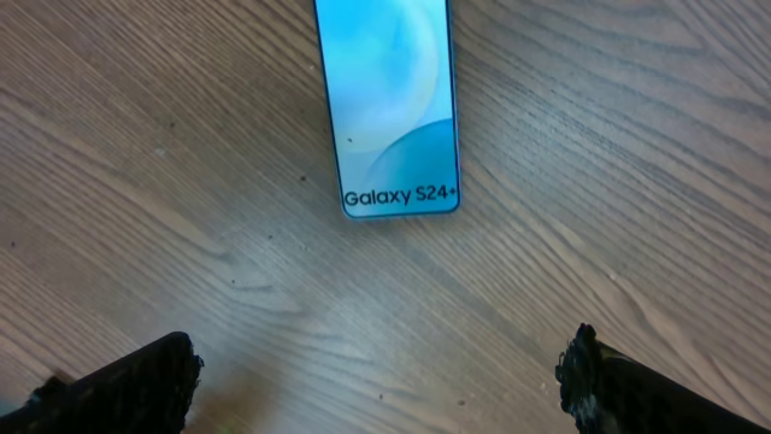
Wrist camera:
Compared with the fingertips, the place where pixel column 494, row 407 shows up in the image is lower.
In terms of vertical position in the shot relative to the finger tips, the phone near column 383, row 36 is further up.
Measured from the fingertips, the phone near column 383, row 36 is 182 mm away.
